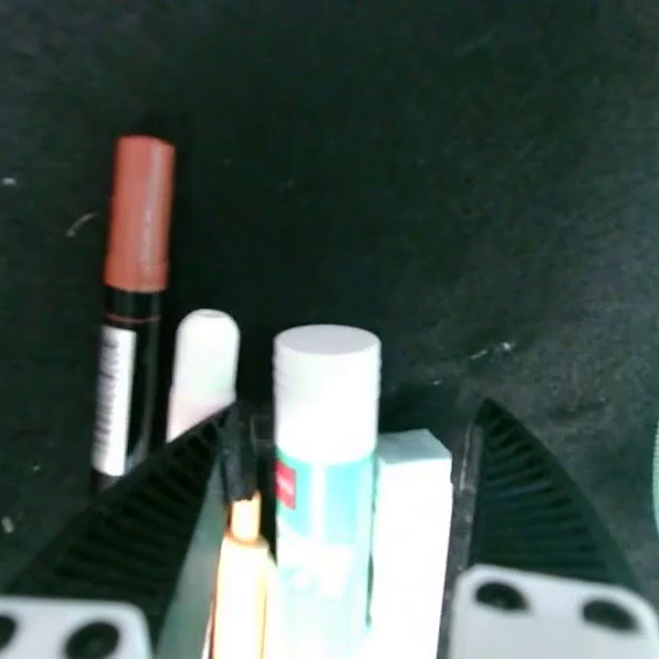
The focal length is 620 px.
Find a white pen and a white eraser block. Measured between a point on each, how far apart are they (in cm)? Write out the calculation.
White pen: at (203, 363), depth: about 12.9 cm
White eraser block: at (411, 510), depth: about 14.0 cm
Offset across the image: about 5.6 cm
Depth offset = 14.0 - 12.9 = 1.1 cm
Straight-line distance = sqrt(offset across the image^2 + depth offset^2) = sqrt(5.6^2 + 1.1^2) = 5.7 cm
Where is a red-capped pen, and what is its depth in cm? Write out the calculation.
Pixel: (136, 275)
Opposite edges: (104, 312), (160, 316)
Size in the image = sqrt((160 - 104)^2 + (316 - 312)^2) = 56 px
Actual size: about 1.1 cm
Depth = focal length * actual size / size in the image = 620 * 1.1 / 56 = 12.2 cm
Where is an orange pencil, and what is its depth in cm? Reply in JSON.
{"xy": [245, 578], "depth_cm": 13.6}
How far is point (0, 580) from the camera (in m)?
0.134
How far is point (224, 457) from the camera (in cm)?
12.2
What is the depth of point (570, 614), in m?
0.080
